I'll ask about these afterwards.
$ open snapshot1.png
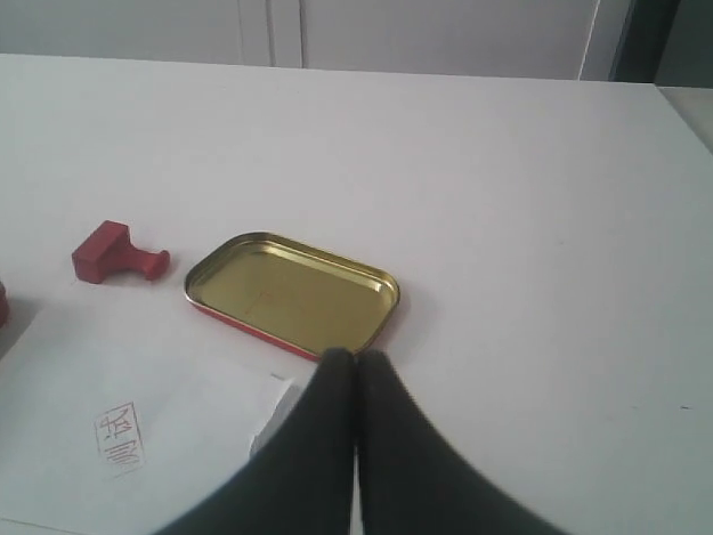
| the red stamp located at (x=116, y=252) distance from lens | 0.382 m |
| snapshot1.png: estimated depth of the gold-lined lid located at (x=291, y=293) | 0.369 m |
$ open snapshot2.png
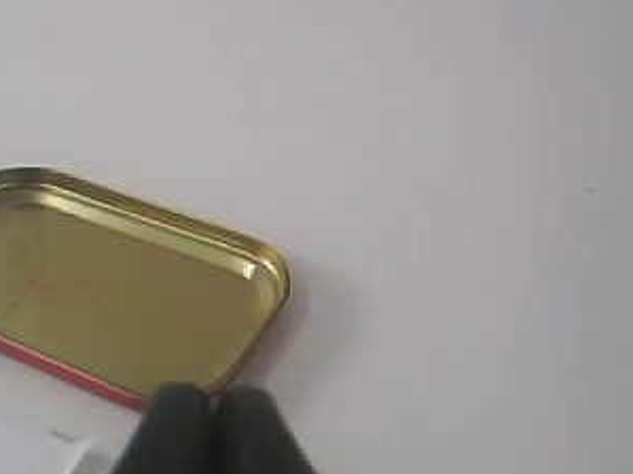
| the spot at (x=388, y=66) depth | 0.500 m |
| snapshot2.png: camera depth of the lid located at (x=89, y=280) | 0.363 m |
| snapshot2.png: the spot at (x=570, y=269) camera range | 0.396 m |
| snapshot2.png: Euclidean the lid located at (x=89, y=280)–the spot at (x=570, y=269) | 0.175 m |
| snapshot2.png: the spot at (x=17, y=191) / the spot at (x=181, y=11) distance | 0.173 m |
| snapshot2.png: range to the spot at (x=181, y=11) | 0.529 m |
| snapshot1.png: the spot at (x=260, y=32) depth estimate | 0.888 m |
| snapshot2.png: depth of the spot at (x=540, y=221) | 0.417 m |
